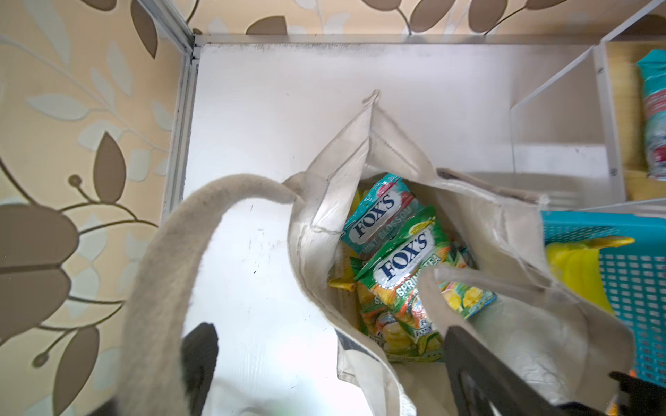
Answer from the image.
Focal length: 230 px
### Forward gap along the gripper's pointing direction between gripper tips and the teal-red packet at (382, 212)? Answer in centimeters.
24.8

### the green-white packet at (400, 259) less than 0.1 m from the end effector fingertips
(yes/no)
No

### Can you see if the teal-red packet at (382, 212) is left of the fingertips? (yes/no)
No

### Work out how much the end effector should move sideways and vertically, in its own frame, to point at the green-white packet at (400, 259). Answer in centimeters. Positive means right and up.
(8.8, -9.8)

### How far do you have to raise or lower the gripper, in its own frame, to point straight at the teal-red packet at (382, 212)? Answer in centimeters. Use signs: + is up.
-7.5

